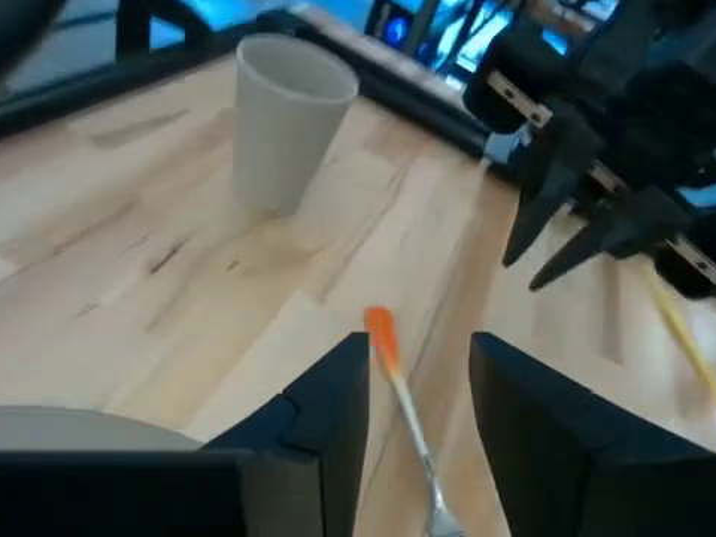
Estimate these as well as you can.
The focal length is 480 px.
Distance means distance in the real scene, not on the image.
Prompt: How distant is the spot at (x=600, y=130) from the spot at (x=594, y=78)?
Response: Just about 1.1 inches.

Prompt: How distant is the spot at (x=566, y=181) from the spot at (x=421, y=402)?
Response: Just about 6.3 inches.

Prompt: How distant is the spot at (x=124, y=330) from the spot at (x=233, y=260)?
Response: Just about 3.5 inches.

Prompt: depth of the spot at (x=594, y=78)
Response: 9.4 inches from the camera.

